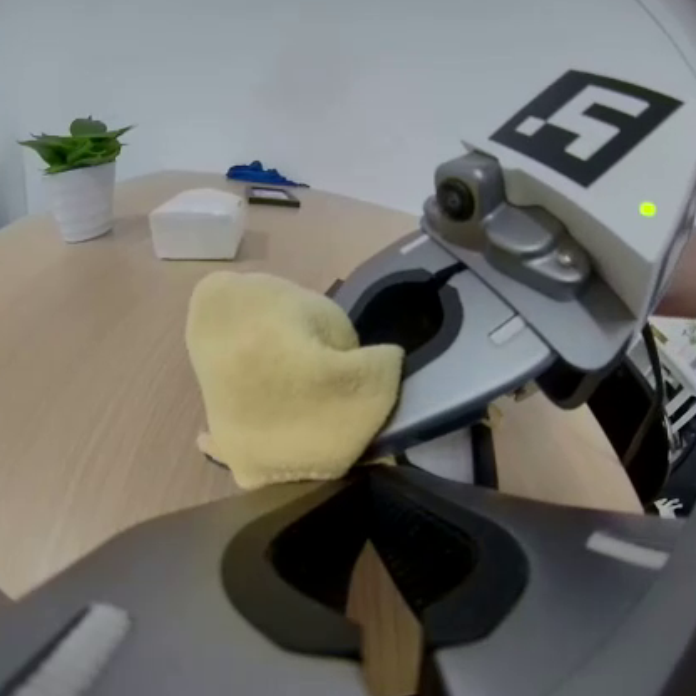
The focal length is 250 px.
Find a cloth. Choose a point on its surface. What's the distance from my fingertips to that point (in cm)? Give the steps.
Where the fingertips would meet: pixel (373, 463), depth ~ 11.0 cm
Cloth: pixel (278, 382), depth ~ 8.3 cm
Ahead = object depth - fingertip depth = 8.3 - 11.0 = -2.7 cm
Right of the fingertips ~ -3.4 cm
Down from the fingertips ~ -4.2 cm
Straight-line distance = sqrt(ahead**2 + right**2 + down**2) = sqrt((-2.7)**2 + (-3.4)**2 + (-4.2)**2) = 6.0 cm
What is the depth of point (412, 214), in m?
0.819
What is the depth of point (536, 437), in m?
0.173
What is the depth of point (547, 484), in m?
0.141
